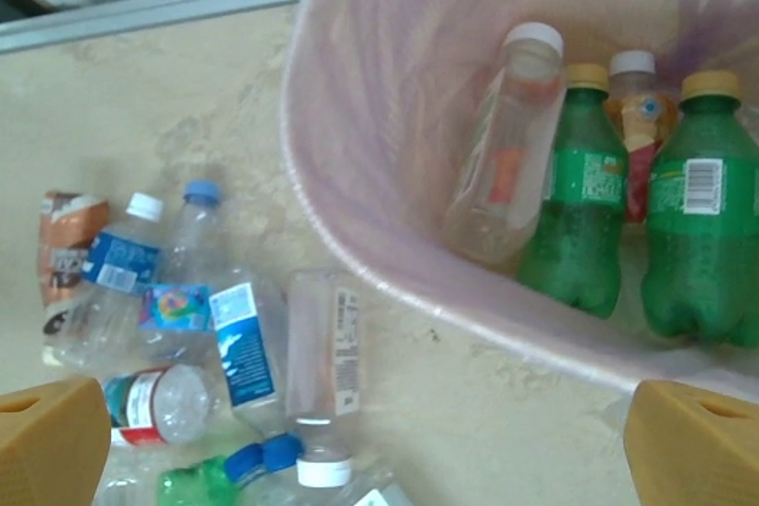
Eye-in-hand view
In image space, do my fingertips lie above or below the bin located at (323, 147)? below
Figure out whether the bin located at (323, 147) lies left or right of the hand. left
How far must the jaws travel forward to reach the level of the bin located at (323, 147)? 12.2 cm
